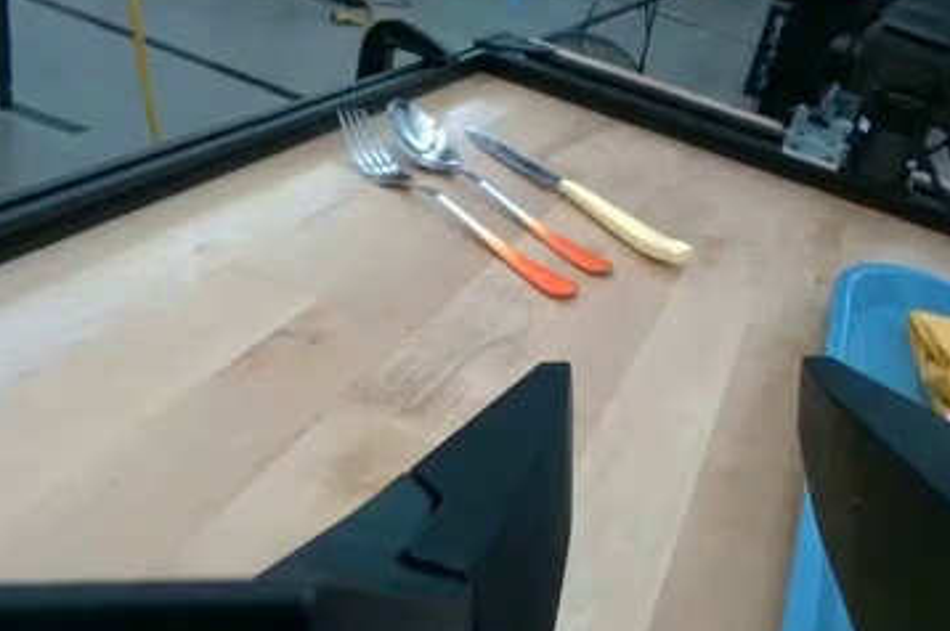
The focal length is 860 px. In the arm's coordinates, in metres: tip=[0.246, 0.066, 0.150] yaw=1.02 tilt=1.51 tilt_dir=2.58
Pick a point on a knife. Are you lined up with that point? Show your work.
Knife: at (630, 229)
Where the gripper would land if it went straight down: below the picture
Offset right in the picture ~ 0.046 m
Offset up in the picture ~ 0.408 m
Picture right, in the arm's axes = (cos(yaw), sin(yaw)) = (cos(1.02), sin(1.02)) = (0.523, 0.852)
Picture up, in the arm's axes = (-sin(yaw), cos(yaw)) = (-0.852, 0.523)
Move = offset right * picture right + offset up * picture up = 0.046 * (0.523, 0.852) + 0.408 * (-0.852, 0.523) = (-0.324, 0.253) m
Target = tip + move = (0.246, 0.066) + (-0.324, 0.253) = (-0.078, 0.319) m
Length of the move = sqrt((-0.324)**2 + 0.253**2) = 0.411 m
Lined up (within 0.02 m)? 0.411 >= 0.02, so no
